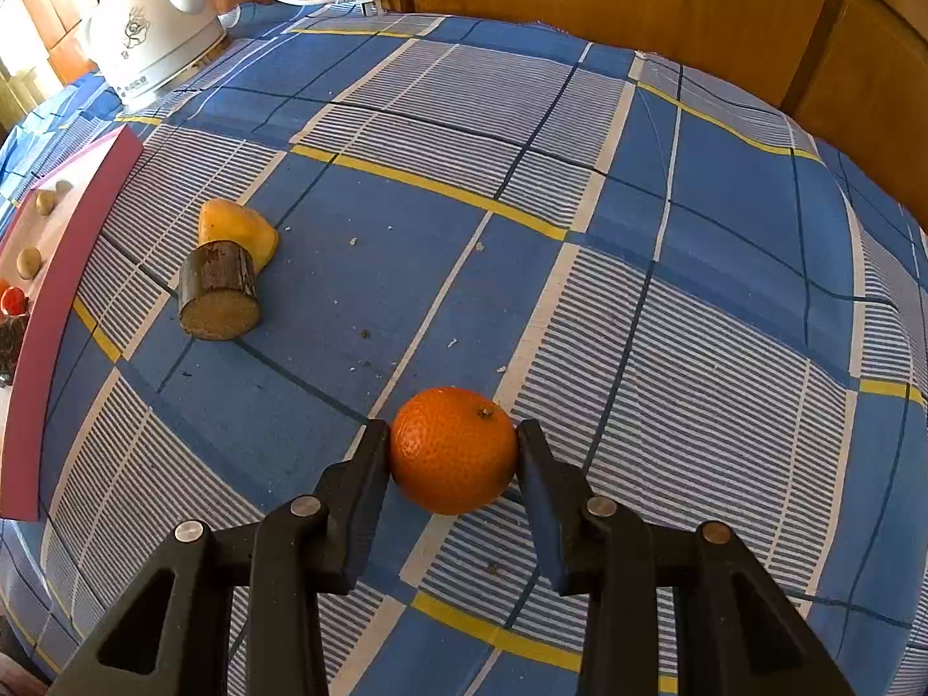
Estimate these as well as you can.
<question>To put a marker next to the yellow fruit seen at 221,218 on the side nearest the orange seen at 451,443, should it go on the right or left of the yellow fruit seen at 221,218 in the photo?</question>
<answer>right</answer>
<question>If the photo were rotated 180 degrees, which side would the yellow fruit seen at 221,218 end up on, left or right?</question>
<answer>right</answer>
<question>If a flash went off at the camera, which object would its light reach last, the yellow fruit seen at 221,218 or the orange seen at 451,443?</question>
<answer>the yellow fruit</answer>
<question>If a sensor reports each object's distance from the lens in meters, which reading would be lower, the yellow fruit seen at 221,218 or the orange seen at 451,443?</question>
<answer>the orange</answer>
